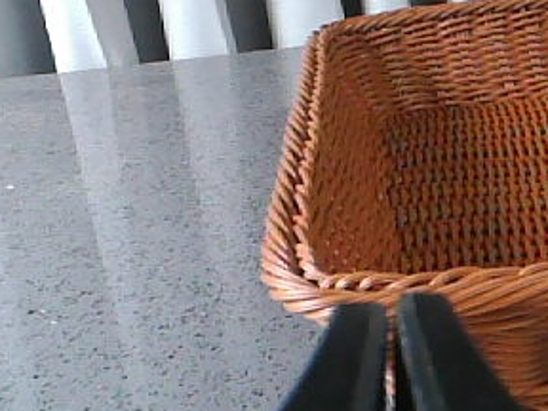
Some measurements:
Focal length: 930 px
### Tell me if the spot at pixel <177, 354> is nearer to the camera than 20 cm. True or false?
false

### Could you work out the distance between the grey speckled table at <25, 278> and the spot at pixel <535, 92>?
29 cm

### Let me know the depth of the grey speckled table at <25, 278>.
46 cm

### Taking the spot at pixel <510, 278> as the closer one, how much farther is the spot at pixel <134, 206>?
27 cm

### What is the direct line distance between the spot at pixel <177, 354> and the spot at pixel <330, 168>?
9 cm

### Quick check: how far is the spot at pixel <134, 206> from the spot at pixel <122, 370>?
16 cm

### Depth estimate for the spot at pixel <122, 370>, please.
37 cm

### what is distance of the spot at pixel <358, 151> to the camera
44 cm

